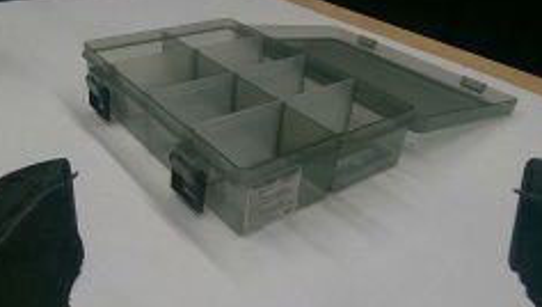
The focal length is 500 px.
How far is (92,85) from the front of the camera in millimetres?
328

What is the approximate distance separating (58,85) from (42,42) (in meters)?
0.102

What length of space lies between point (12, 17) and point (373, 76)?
0.375 m

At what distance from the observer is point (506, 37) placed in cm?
157.4

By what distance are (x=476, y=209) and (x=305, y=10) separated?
39.1 cm

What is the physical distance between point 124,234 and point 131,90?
0.094m

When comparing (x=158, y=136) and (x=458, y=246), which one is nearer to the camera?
(x=458, y=246)

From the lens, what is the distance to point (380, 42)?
0.515 metres

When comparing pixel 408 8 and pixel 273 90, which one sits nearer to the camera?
pixel 273 90

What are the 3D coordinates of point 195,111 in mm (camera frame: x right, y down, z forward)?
(-49, -27, 317)

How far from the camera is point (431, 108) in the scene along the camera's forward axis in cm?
38.6

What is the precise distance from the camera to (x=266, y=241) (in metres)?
0.251

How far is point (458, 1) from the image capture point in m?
1.509

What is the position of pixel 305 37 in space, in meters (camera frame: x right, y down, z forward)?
(0.032, -0.111, 0.479)

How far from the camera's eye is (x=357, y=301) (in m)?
0.225

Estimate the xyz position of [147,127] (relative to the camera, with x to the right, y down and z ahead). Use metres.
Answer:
(-0.075, -0.016, 0.299)

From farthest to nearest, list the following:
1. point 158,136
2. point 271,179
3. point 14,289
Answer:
point 158,136 → point 271,179 → point 14,289

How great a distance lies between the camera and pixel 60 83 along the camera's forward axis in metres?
0.386

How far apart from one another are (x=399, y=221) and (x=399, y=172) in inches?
1.90

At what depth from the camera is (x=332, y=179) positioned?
0.277m

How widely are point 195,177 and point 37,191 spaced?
0.568 feet

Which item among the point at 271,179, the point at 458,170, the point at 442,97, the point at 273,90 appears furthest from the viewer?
the point at 442,97
